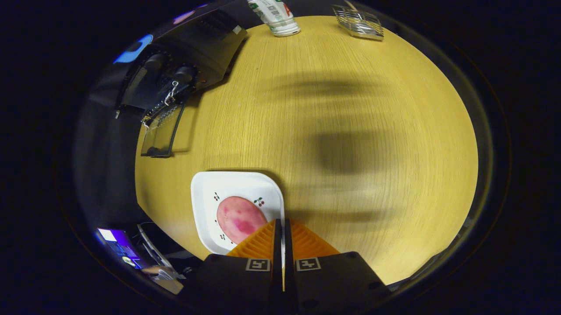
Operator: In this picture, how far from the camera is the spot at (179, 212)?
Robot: 9.5 inches
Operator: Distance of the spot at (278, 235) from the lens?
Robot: 4.3 inches
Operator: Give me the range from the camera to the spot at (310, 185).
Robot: 5.8 inches
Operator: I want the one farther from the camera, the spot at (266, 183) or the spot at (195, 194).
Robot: the spot at (195, 194)
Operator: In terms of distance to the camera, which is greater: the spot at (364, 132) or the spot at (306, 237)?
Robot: the spot at (364, 132)
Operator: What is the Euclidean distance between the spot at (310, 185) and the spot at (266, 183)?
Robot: 2.0 inches
